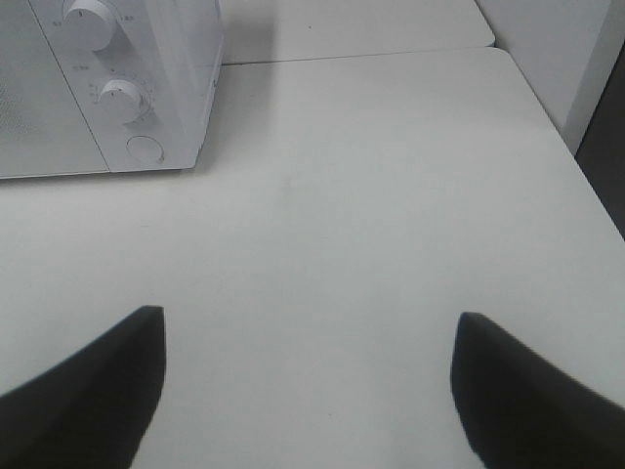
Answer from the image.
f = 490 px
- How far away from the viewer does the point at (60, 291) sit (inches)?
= 17.4
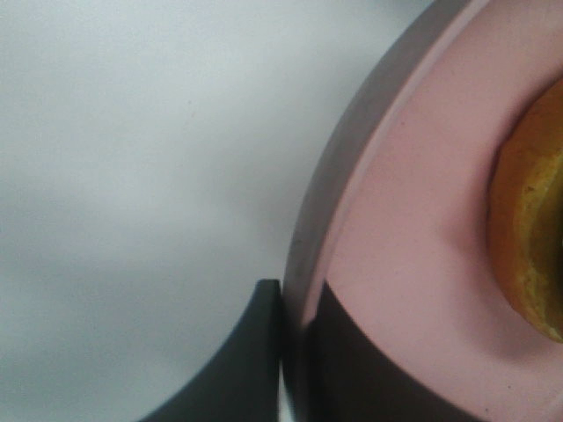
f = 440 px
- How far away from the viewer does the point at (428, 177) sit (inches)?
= 4.9
